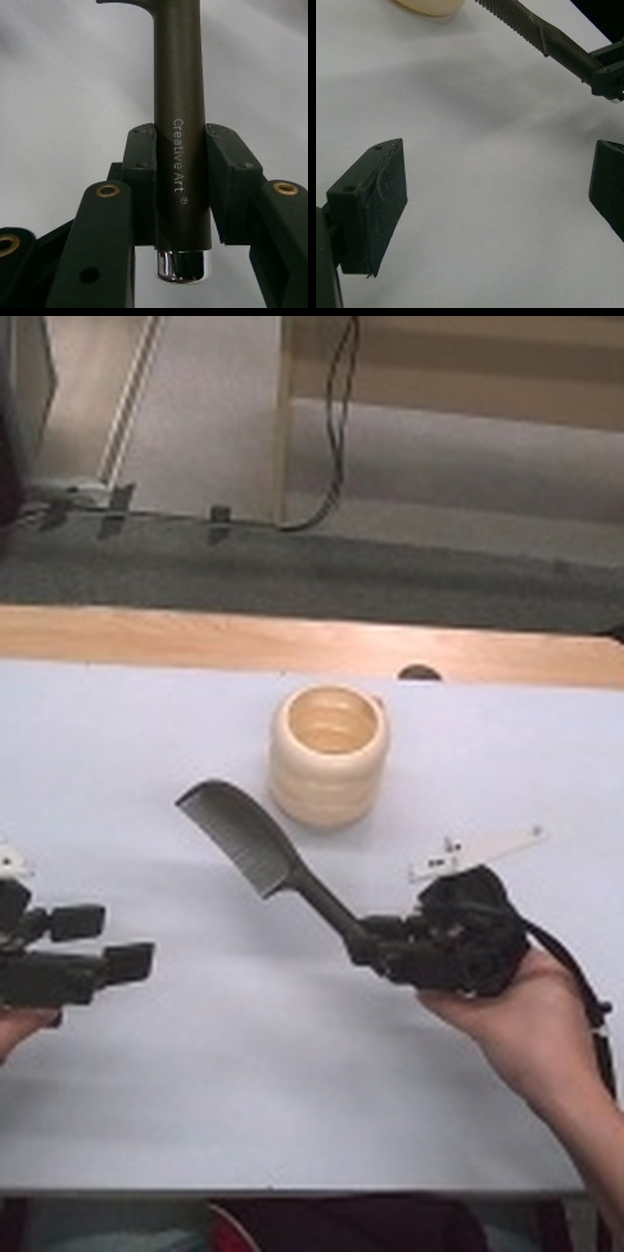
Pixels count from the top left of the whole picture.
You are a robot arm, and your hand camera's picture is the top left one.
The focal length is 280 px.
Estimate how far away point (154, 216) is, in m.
0.076
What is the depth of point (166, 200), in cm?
8.1
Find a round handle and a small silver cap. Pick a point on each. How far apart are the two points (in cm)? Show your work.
Round handle: pixel (180, 128), depth ≈ 8.3 cm
Small silver cap: pixel (180, 266), depth ≈ 7.9 cm
Gap across the image ≈ 3.9 cm
Depth gap = 8.3 − 7.9 = 0.4 cm
Straight-line distance = √(gap across the image² + depth gap²) = √(3.9² + 0.4²) = 3.9 cm
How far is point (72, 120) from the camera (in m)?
0.199
